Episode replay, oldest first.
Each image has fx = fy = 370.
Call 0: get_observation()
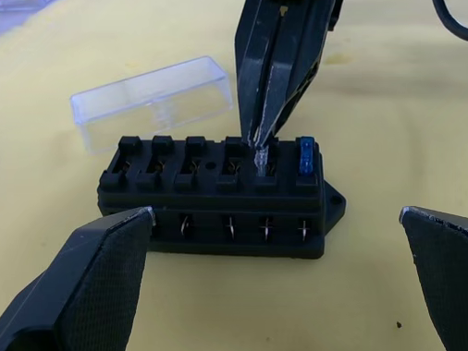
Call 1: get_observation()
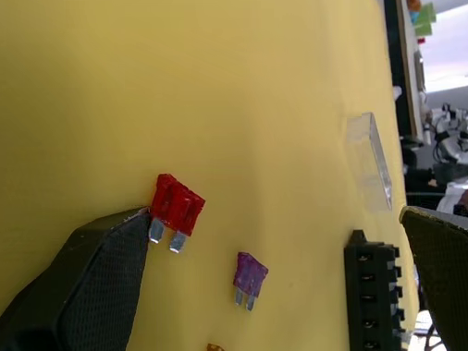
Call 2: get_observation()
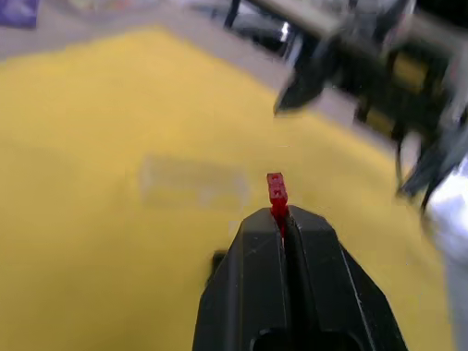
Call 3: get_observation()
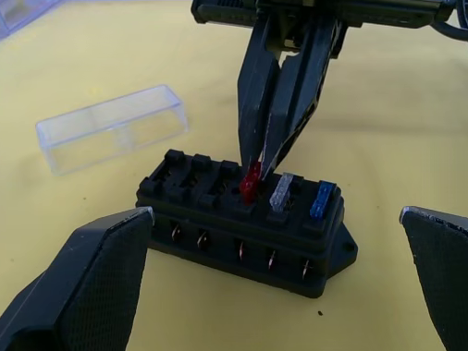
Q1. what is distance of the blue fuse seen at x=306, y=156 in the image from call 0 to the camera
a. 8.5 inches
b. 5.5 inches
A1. b

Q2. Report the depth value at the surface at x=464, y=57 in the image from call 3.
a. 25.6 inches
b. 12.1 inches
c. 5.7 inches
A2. b

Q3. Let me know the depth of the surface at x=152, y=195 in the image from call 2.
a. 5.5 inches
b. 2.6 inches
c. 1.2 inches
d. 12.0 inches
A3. d

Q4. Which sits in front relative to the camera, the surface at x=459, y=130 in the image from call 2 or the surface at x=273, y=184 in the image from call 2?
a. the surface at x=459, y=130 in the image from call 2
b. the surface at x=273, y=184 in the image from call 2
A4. b

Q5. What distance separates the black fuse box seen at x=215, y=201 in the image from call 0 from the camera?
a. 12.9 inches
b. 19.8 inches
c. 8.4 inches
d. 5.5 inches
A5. d

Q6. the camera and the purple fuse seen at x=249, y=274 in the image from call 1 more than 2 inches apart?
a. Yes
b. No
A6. a

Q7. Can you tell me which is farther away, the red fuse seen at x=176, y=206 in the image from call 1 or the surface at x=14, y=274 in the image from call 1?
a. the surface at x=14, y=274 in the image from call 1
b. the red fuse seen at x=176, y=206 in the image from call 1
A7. b

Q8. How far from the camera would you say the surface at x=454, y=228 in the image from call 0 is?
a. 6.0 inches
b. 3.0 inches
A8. b

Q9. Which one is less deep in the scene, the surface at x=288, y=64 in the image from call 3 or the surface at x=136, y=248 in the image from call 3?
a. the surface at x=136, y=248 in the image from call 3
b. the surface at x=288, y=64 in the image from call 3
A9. a

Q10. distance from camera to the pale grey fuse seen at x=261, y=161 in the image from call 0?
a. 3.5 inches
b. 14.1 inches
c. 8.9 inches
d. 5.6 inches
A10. d

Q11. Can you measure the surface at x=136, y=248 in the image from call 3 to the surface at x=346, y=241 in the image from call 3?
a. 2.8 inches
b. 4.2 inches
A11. b

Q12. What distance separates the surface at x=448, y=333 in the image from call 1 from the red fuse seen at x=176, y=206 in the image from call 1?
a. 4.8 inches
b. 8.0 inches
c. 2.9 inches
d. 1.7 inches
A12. c

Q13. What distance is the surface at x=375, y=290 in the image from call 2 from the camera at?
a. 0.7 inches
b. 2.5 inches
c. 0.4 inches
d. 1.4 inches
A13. b

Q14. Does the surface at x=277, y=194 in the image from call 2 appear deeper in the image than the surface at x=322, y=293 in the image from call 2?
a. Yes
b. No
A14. a

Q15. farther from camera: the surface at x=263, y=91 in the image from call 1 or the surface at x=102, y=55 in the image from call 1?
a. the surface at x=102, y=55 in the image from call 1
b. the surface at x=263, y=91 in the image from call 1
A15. b

